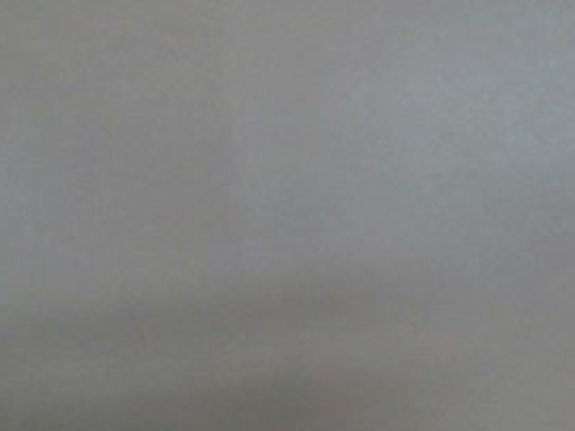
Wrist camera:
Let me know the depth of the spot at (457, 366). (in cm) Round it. 61
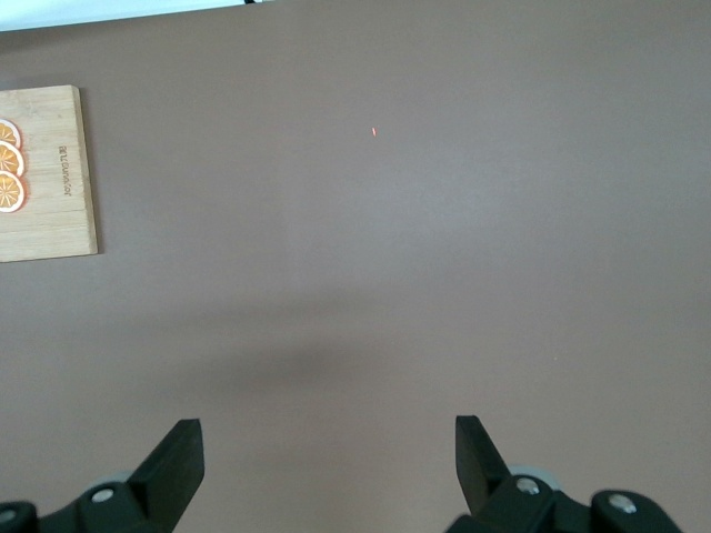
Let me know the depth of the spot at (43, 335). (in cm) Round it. 63
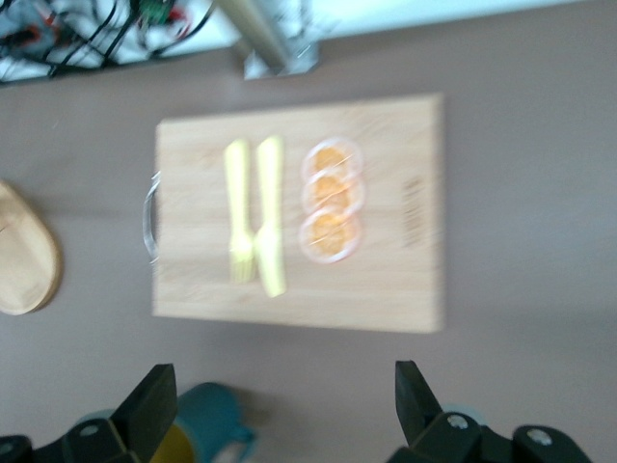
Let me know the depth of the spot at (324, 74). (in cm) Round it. 42
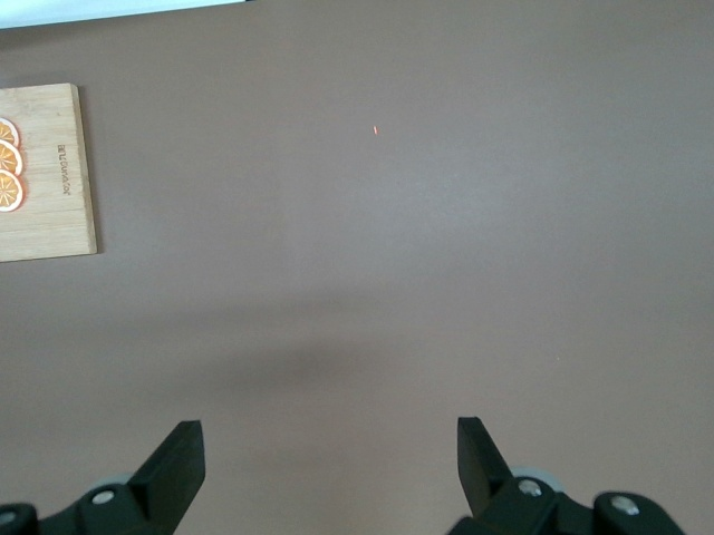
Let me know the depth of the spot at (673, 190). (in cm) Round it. 59
